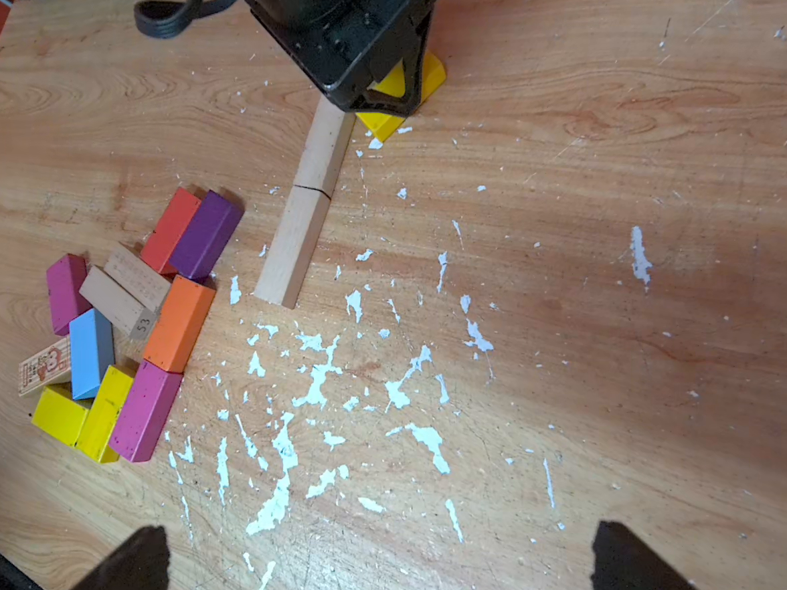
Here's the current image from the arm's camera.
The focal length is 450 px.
If objects in the photo were listed from top to bottom, which of the yellow block seen at (112, 396) or the orange block seen at (188, 304) would come later?

The yellow block.

If something struck the orange block seen at (188, 304) on its left as seen in the photo, would the orange block seen at (188, 304) move toward the middle or the edge of the frame?

The middle.

If the yellow block seen at (112, 396) were shoved to the right across the picture, would it head toward the middle or the edge?

The middle.

